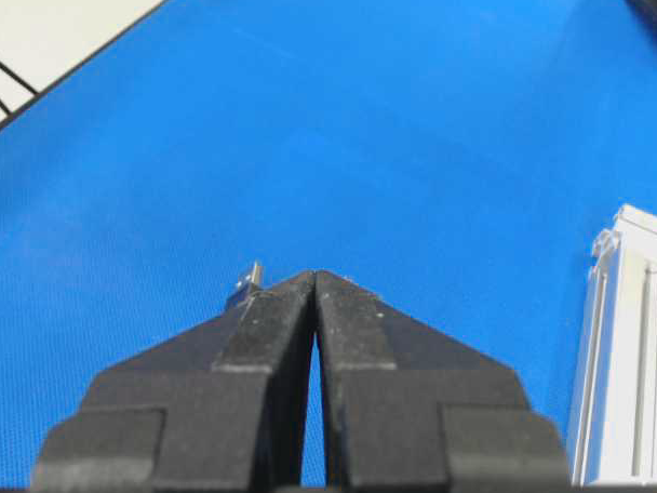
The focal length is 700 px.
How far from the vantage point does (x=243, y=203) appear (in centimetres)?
30.0

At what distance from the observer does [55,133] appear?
30.9 centimetres

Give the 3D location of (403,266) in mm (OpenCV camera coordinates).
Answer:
(32, 8, 296)

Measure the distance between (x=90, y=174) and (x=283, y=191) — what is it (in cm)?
8.3

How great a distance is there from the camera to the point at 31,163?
29.4 cm

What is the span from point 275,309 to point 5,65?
0.304 meters

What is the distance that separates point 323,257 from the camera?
11.44 inches

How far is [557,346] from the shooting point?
0.938ft

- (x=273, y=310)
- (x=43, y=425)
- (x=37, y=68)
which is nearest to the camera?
(x=273, y=310)

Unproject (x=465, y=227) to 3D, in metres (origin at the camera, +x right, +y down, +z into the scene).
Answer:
(0.062, -0.009, 0.321)

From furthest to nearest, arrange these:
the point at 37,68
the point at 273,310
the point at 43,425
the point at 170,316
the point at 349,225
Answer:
the point at 37,68, the point at 349,225, the point at 170,316, the point at 43,425, the point at 273,310

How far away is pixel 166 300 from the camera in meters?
0.258

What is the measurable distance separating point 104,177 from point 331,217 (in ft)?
0.322

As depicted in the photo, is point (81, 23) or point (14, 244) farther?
point (81, 23)

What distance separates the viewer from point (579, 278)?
0.315m

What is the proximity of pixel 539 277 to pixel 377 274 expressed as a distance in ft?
0.247

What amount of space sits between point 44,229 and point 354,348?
0.212 m

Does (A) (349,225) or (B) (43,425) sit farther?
(A) (349,225)

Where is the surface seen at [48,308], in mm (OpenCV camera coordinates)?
(-100, 22, 248)

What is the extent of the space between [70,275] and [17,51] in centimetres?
17.0

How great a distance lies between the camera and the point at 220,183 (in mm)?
307

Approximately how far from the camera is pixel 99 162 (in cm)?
30.2

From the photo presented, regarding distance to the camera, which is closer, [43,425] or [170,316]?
[43,425]
